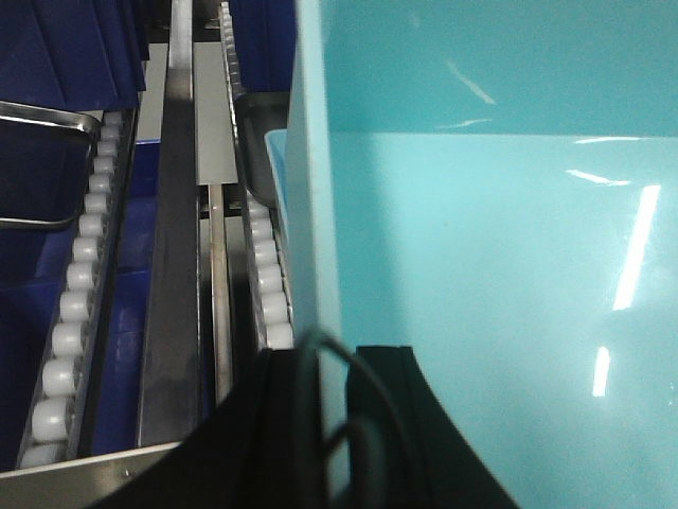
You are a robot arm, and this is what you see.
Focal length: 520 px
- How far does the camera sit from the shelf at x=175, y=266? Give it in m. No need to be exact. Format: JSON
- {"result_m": 0.45}
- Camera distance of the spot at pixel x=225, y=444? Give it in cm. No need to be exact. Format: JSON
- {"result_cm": 8}
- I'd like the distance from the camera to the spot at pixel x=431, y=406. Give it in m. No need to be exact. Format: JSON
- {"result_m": 0.09}
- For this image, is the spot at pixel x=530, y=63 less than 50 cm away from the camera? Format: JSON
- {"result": true}
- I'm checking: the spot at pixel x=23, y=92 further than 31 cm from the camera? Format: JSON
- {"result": true}
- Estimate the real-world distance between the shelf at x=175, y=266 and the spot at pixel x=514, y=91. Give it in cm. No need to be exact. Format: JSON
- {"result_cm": 32}
